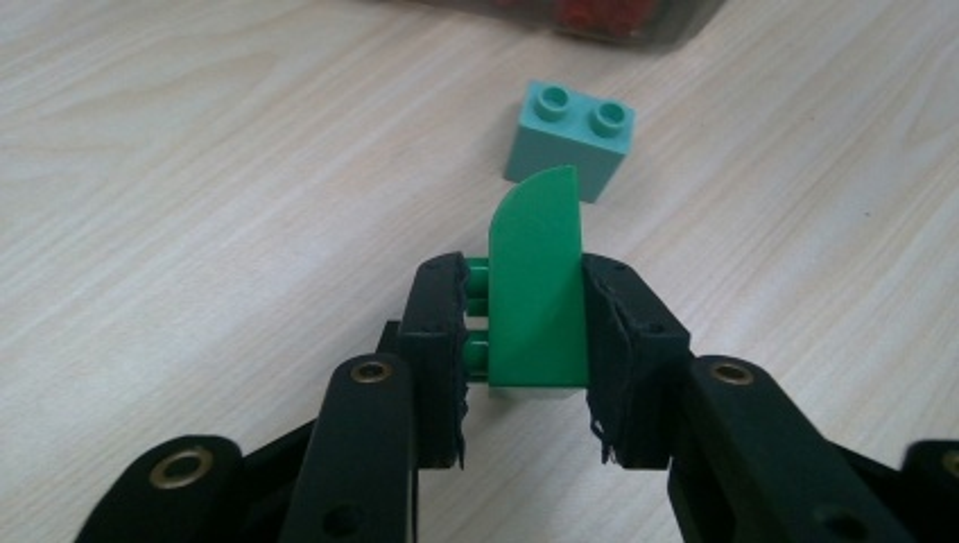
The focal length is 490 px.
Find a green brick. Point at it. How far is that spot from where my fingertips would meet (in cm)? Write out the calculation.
Where the fingertips would meet: pixel (520, 304), depth ≈ 11.4 cm
Green brick: pixel (539, 290), depth ≈ 9.7 cm
Forward = object depth − fingertip depth = 9.7 − 11.4 = -1.7 cm
Right of the fingertips ≈ 0.2 cm
Down from the fingertips ≈ -0.4 cm
Straight-line distance = √(forward² + right² + down²) = √((-1.7)² + 0.2² + (-0.4)²) = 1.8 cm
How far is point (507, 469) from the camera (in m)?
0.131
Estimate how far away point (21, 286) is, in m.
0.136
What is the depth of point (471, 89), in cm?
17.4
